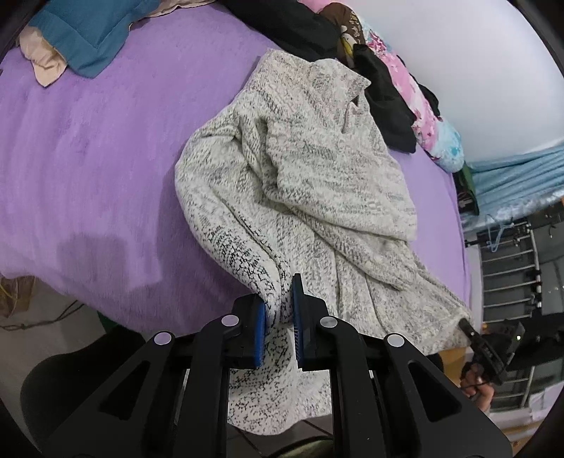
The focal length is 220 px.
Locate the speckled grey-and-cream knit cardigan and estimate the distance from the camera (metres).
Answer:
[317, 169], 0.320 metres

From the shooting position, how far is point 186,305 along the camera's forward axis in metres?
0.216

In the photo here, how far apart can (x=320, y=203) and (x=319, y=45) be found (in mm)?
530

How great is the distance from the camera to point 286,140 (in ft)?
0.905

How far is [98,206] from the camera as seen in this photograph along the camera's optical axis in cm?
17.6

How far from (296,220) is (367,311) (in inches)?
8.36

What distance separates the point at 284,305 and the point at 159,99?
30.4 cm

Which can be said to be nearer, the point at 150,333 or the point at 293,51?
the point at 150,333

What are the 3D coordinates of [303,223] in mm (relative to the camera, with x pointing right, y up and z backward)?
(38, 11, -319)

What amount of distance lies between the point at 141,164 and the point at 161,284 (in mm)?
138

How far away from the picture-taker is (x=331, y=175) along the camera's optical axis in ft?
1.104

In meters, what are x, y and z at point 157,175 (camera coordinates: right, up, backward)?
(-0.139, 0.064, -0.221)

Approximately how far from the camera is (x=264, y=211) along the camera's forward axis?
283 mm

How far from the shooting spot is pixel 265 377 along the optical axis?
107mm

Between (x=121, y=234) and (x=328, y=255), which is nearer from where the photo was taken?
(x=121, y=234)

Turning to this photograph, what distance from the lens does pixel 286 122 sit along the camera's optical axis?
0.276 m

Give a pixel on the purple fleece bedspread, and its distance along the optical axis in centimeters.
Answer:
(106, 159), 18.5 centimeters

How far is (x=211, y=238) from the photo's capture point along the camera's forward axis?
11.7 centimetres

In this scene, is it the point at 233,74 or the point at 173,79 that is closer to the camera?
the point at 173,79
